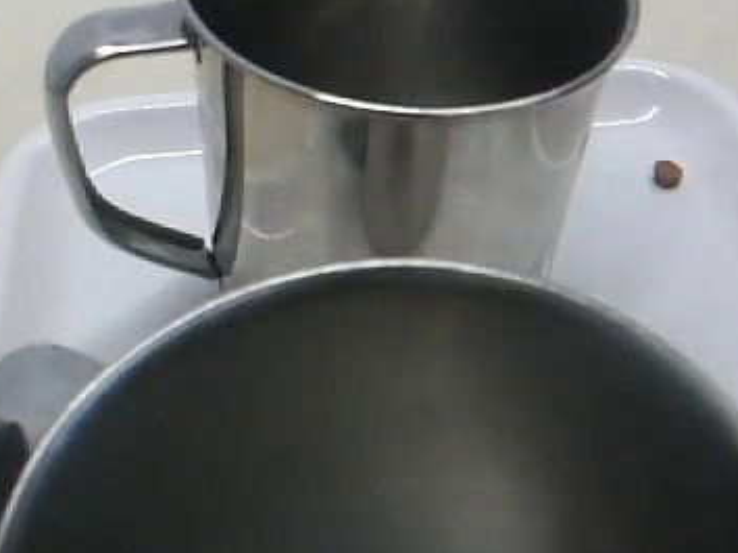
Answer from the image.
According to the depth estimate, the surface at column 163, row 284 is 9.6 in from the camera.
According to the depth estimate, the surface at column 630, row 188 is 10.5 in from the camera.
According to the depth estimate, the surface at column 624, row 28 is 7.4 in from the camera.
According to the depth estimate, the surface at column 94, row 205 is 8.1 in from the camera.
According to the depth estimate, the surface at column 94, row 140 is 11.0 in from the camera.
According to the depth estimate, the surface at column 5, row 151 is 11.3 in from the camera.
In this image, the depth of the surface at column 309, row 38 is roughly 9.1 in.
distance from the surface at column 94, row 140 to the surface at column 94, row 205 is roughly 3.1 in
